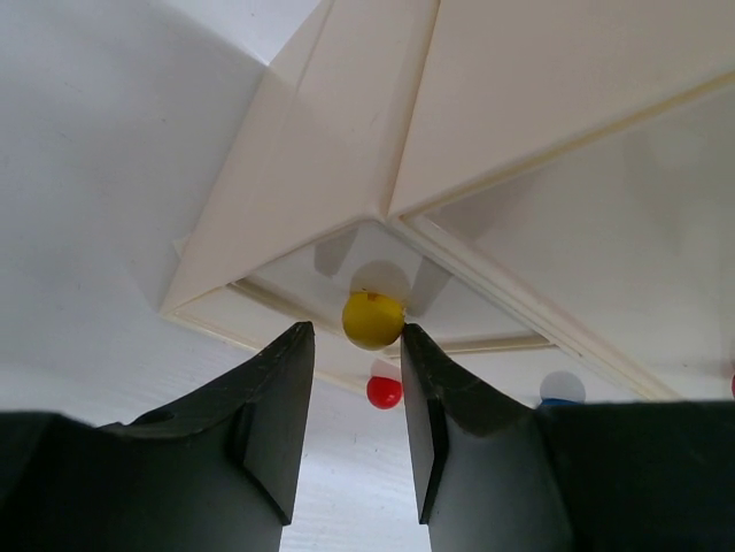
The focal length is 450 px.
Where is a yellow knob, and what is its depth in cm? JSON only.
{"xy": [373, 321], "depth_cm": 13.5}
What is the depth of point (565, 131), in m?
0.062
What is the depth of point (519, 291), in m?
0.109
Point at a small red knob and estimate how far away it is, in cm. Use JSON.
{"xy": [384, 390], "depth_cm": 23.3}
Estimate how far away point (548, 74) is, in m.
0.070
